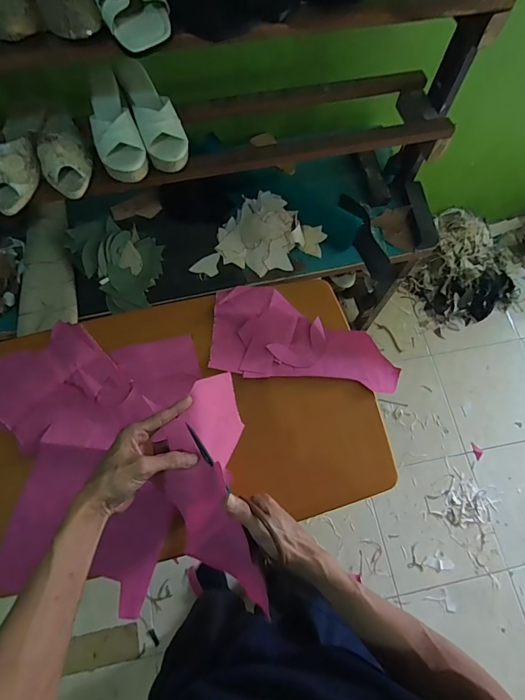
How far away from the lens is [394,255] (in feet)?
3.446

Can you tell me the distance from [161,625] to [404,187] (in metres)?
1.504

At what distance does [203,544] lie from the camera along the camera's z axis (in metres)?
0.513

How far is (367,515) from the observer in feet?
4.430

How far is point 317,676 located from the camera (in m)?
0.355

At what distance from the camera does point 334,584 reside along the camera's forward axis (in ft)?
1.399

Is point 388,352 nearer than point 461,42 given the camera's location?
No

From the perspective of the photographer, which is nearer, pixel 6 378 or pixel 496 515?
pixel 6 378

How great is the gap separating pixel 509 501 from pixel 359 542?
0.568 m

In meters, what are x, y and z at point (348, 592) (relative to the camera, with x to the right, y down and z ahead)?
(0.096, 0.268, 0.421)

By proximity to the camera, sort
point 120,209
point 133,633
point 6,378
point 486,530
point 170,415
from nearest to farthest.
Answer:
point 170,415, point 6,378, point 120,209, point 133,633, point 486,530

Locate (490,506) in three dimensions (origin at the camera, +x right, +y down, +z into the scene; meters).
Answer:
(0.813, 0.557, 1.373)

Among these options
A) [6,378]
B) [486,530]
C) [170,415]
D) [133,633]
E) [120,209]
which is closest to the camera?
[170,415]

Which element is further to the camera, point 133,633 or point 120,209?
point 133,633

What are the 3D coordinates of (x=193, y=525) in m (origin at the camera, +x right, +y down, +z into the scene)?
(-0.094, 0.238, 0.520)

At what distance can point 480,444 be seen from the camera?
1448 millimetres

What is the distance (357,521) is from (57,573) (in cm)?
116.7

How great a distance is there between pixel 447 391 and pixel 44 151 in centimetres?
145.5

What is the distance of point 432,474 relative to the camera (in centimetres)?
141.2

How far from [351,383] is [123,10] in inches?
26.83

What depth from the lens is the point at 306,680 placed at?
13.74 inches

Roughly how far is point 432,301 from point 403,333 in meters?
0.208

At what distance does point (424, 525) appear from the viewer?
1.347 metres
